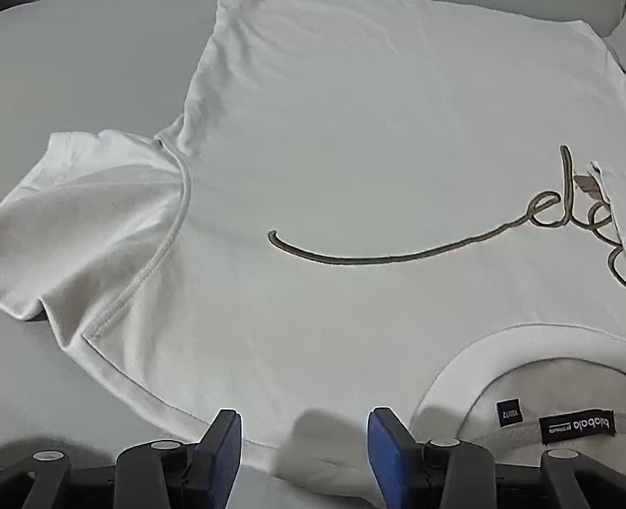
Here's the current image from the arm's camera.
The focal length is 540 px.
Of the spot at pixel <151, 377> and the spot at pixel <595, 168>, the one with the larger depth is the spot at pixel <595, 168>.
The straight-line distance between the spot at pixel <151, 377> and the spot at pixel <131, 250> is 71 millimeters.
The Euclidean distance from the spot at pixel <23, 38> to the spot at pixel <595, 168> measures 596 millimeters.
